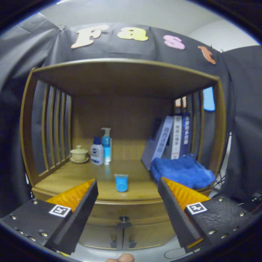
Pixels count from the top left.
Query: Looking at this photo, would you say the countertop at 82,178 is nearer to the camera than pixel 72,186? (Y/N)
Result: N.
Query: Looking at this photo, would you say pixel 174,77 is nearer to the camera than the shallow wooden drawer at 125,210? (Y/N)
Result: N.
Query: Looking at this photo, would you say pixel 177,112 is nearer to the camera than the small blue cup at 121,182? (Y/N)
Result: N.
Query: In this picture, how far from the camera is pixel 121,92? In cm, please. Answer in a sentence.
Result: Pixel 121,92 has a depth from the camera of 53.7 cm.
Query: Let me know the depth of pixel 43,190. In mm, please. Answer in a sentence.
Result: From where the picture was taken, pixel 43,190 is about 226 mm away.
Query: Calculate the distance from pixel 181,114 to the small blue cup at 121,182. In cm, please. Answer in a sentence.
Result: Pixel 181,114 and the small blue cup at 121,182 are 37.6 cm apart.
